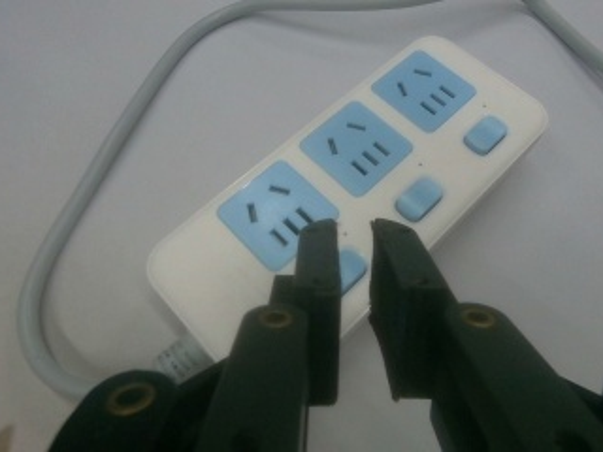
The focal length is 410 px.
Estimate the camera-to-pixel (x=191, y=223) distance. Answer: ~153 millimeters
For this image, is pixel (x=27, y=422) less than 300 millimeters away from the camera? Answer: yes
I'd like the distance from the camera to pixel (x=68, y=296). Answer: ~174 millimeters
